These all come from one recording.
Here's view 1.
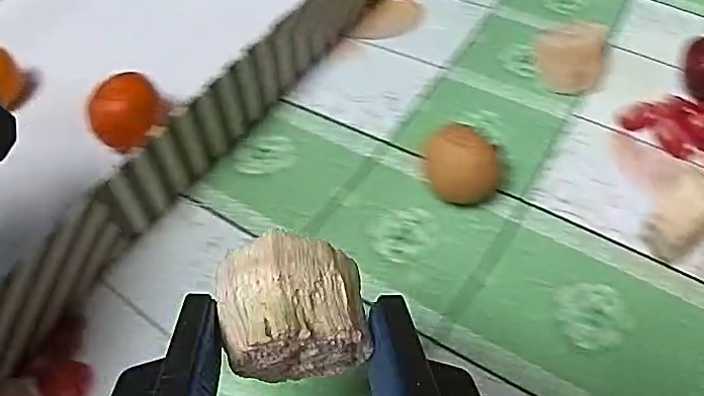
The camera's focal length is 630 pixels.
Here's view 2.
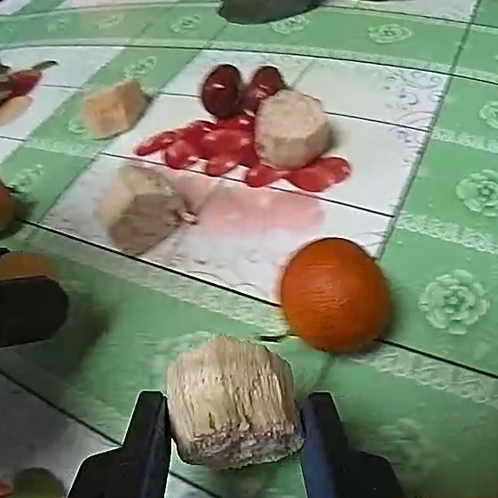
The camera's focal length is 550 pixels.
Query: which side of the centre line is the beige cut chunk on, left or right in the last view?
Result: left
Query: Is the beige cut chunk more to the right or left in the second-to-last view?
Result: right
